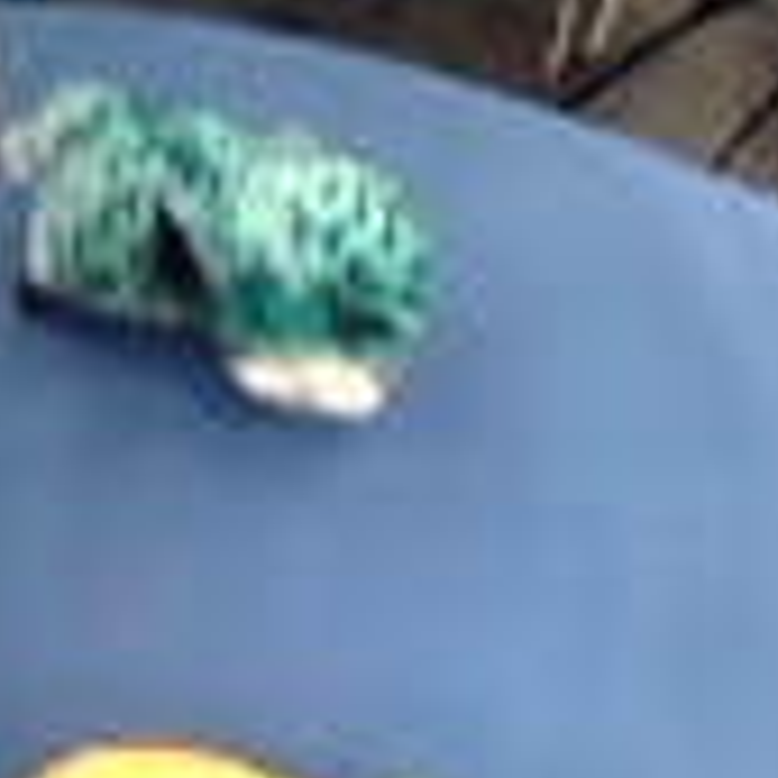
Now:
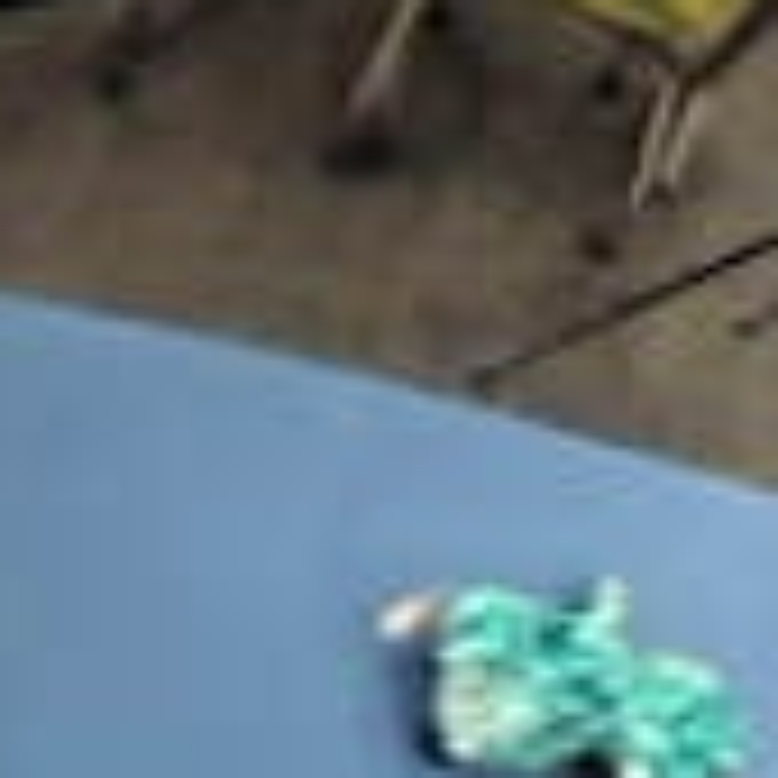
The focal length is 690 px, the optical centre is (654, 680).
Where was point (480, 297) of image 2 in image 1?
hidden
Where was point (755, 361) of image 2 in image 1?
hidden
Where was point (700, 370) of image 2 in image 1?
hidden
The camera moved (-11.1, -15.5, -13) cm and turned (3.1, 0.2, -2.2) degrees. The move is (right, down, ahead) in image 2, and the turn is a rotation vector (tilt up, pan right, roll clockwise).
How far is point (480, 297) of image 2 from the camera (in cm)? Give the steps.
Same point in image 1: hidden, so can't triangulate
Estimated depth ≈ 116.1 cm
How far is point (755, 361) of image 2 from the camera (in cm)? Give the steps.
Same point in image 1: hidden, so can't triangulate
Estimated depth ≈ 150.2 cm
